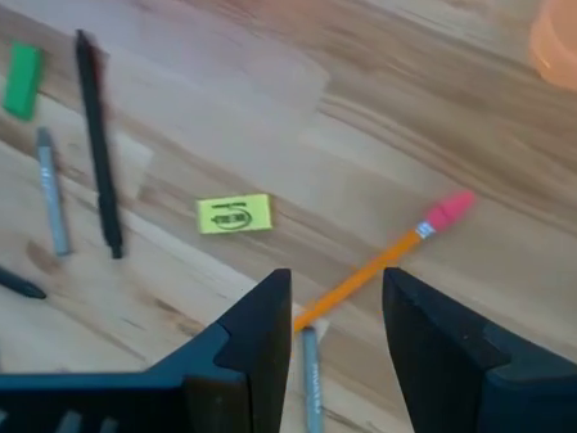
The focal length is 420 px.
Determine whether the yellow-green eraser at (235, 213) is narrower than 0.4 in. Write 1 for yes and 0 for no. 0
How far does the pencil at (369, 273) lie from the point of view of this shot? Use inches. around 9.1 in
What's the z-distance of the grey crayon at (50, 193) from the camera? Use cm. around 28.1 cm
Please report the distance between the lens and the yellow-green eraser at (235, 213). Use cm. around 24.4 cm
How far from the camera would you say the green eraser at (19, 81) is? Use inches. around 10.9 in
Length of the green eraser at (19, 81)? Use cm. around 4.8 cm
